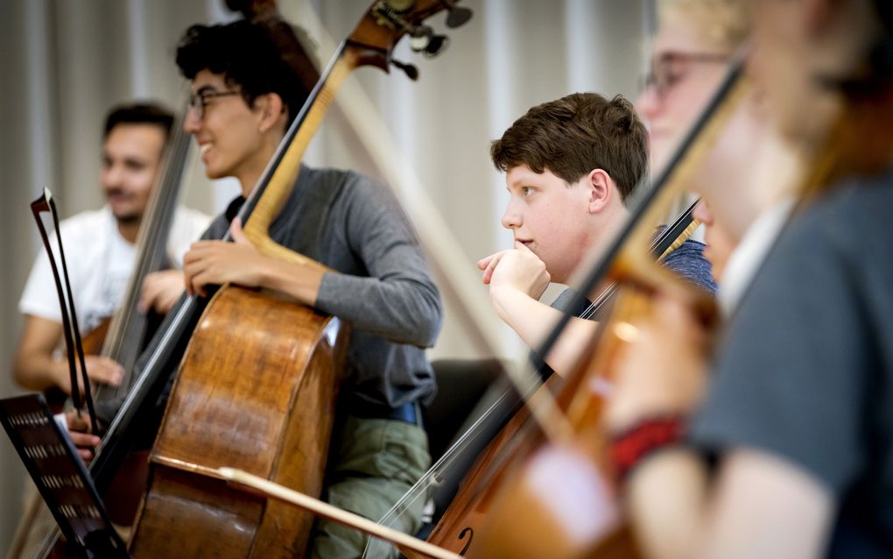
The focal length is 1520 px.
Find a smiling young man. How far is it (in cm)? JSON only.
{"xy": [351, 280], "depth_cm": 248.1}
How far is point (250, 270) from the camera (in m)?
2.494
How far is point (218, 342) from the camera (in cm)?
239.5
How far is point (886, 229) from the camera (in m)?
1.261
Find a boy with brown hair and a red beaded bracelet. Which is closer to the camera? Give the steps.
Boy with brown hair: at (569, 211), depth: about 227.3 cm
Red beaded bracelet: at (643, 442), depth: about 130.3 cm
Depths: 130.3 < 227.3
Closer: red beaded bracelet
